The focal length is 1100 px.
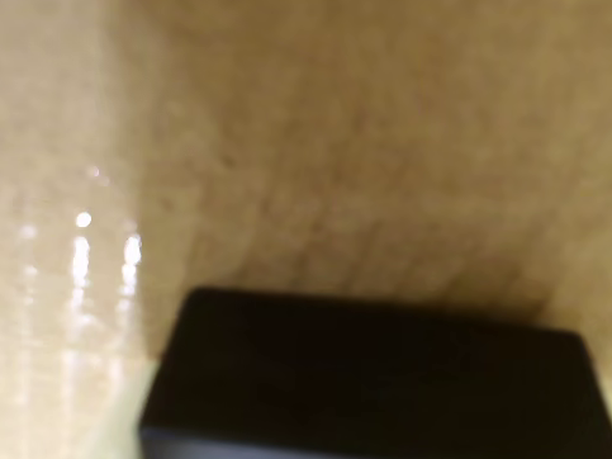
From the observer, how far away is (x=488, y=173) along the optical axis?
3.68 inches

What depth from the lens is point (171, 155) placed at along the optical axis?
9.1cm

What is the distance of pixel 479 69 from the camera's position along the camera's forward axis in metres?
0.086

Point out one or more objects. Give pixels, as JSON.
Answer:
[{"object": "black block", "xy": [375, 422]}]

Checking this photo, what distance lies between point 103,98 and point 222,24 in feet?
0.040

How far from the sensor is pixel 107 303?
0.338ft

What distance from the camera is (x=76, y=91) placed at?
0.087 metres

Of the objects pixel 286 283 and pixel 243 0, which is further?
pixel 286 283

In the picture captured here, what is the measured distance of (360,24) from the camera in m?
0.083

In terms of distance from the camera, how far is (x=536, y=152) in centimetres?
9.2

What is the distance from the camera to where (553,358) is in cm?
9.8

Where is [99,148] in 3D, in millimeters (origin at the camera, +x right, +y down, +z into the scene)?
(-18, -7, 91)

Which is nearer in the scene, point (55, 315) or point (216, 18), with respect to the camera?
point (216, 18)

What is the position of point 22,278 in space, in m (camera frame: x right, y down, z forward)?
(-0.027, 0.005, 0.100)

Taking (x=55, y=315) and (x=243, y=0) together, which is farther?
(x=55, y=315)

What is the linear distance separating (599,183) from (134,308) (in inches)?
1.81
